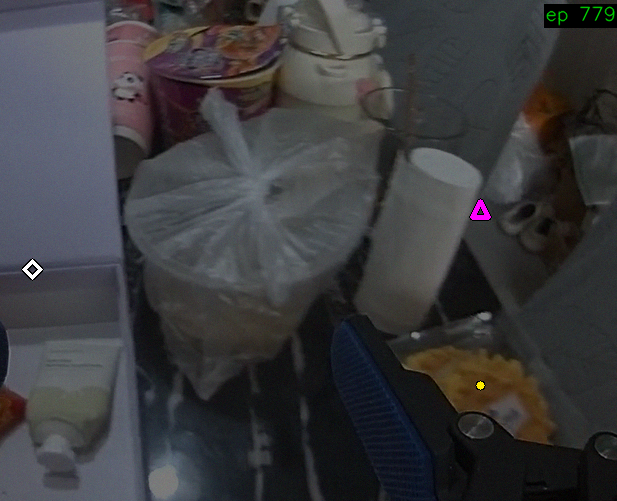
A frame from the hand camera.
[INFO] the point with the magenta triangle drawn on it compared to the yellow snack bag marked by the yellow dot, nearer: the yellow snack bag marked by the yellow dot
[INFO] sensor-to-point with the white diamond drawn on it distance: 28.4 centimetres
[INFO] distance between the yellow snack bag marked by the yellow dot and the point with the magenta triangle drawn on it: 162.7 centimetres
